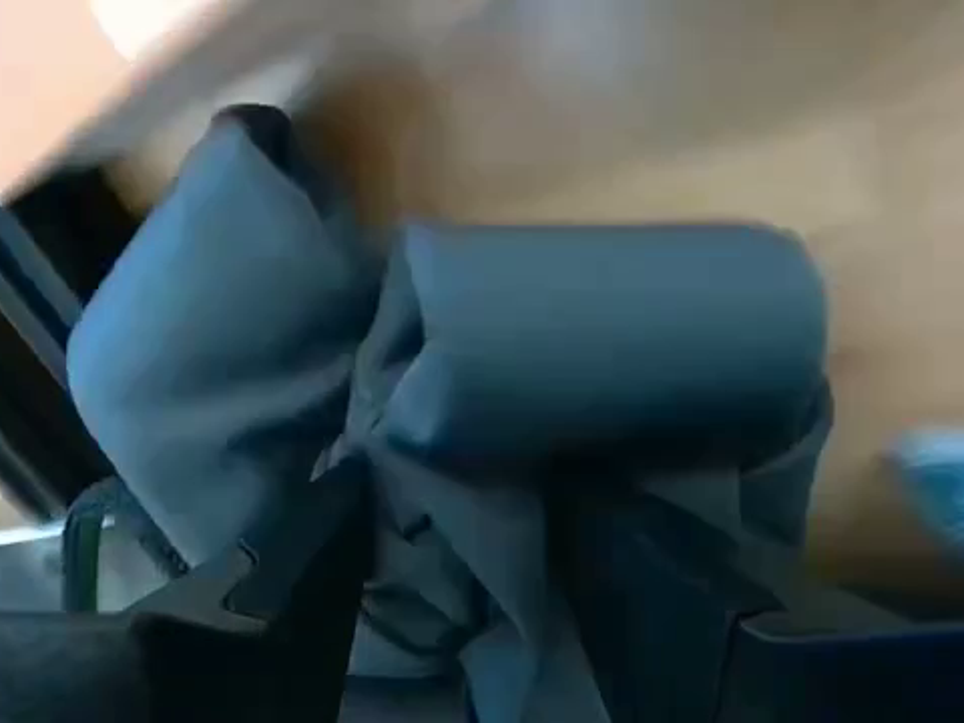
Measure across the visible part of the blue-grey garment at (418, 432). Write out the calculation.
True size: about 11.5 cm
Edges: (69, 360), (804, 512)
Size in pixels = sqrt((804 - 69)^2 + (512 - 360)^2) = 751 px
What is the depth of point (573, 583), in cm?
9.0
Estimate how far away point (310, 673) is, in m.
0.068
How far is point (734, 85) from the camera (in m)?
0.080
